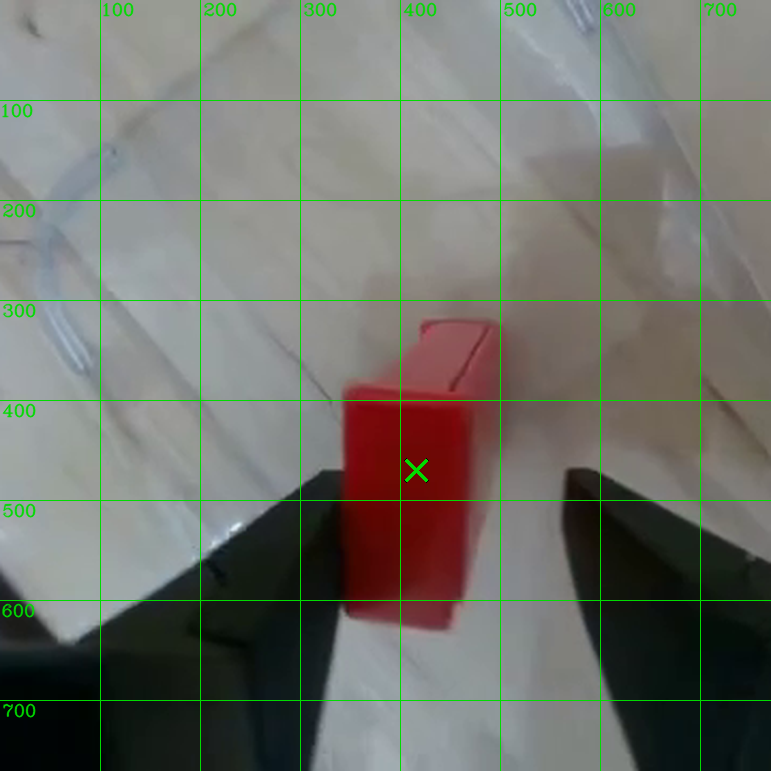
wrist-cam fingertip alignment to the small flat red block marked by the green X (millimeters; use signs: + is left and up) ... 8, 13
